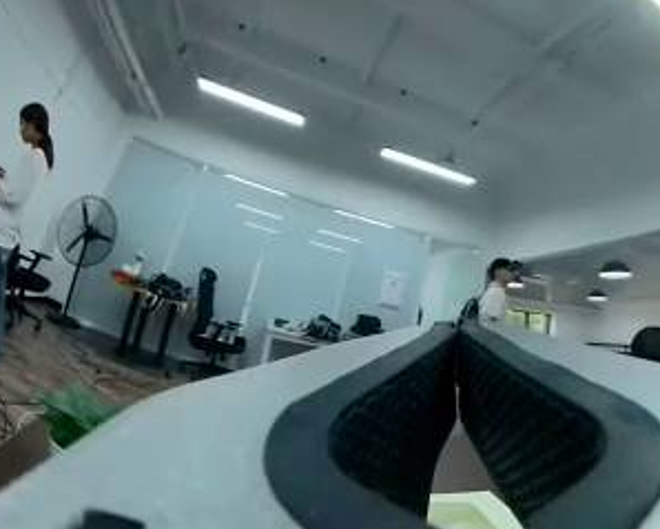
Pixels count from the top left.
**Is the surface at 384,74 further away from the camera than the surface at 572,16?**
yes

**I need the depth offset of the surface at 344,242 relative to the surface at 574,249, please. In centimeters, please. Number only.**
140

**Find the distance between the surface at 388,266 and the surface at 574,249. In centimeters, please. Number only.**
243

**Which one is deeper in the image, the surface at 189,78 or the surface at 269,32?**
surface at 189,78

**Can you tell how far the surface at 388,266 is from the camera? In centimeters, please. Number only.**
466

